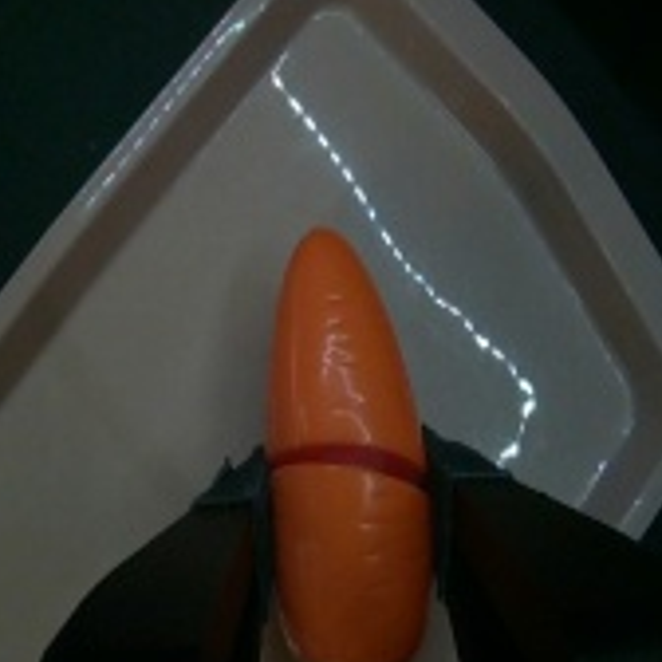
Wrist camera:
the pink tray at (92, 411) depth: 6.1 inches.
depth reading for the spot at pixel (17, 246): 6.3 inches.
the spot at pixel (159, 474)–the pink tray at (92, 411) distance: 0.8 inches.
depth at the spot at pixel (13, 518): 5.9 inches.
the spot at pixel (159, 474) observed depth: 6.0 inches.
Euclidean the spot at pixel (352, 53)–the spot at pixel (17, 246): 3.8 inches.
